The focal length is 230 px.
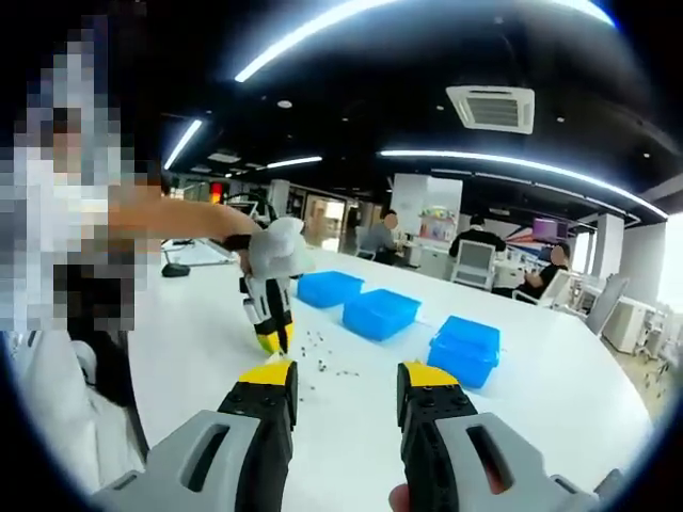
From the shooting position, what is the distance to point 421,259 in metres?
3.171

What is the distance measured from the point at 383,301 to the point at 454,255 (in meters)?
2.329

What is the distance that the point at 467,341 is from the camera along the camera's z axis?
1.371 ft

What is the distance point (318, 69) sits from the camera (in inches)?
72.35

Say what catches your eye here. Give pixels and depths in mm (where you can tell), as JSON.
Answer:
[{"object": "table", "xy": [192, 331], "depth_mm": 319}, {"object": "bins", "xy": [374, 313]}]

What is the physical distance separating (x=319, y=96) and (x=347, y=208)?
8.069 feet

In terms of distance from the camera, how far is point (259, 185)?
4.784m

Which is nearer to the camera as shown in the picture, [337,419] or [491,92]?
[337,419]

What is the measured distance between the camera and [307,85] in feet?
7.137

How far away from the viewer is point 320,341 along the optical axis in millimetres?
389

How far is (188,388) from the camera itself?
7.68 inches

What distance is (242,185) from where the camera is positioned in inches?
189.80

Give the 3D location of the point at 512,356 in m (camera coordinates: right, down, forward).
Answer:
(0.369, 0.220, 0.366)

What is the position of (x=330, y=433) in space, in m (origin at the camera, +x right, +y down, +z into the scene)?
(-0.018, 0.192, 0.191)

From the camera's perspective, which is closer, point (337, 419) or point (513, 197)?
point (337, 419)

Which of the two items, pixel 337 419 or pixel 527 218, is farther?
pixel 527 218

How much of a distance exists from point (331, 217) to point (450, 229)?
2.374 metres

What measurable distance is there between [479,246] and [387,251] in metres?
1.213
